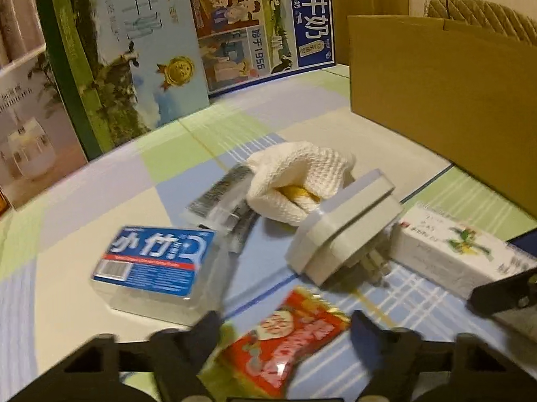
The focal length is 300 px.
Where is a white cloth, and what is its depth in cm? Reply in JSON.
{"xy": [319, 170], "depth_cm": 18.8}
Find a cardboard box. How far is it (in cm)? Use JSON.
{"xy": [517, 115], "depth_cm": 17.3}
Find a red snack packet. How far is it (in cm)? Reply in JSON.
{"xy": [263, 358], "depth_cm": 14.4}
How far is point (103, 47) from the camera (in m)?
0.27
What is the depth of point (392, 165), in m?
0.27
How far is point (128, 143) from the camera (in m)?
0.37
